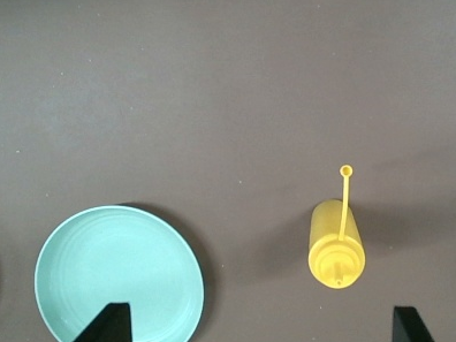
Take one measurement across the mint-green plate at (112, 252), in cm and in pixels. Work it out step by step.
Actual span ~ 19.8 cm
Edges: (39, 255), (201, 312)
Span in the image = sqrt((201 - 39)**2 + (312 - 255)**2) = 172 px
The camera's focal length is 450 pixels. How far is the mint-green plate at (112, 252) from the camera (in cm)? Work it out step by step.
Depth = focal length * actual span / span in the image = 450 * 19.8 / 172 = 51.8 cm
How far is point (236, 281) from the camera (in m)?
0.530
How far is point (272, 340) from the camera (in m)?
0.537
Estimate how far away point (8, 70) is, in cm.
51.4
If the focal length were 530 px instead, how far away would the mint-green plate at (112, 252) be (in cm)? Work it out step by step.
Depth = focal length * actual span / span in the image = 530 * 19.8 / 172 = 61.0 cm
